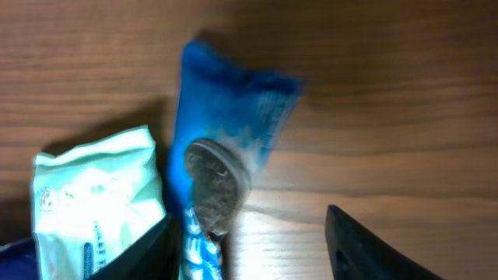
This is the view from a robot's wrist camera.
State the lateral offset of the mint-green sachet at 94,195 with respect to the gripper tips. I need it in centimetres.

7.7 centimetres left

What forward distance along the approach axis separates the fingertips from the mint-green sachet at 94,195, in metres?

0.031 metres

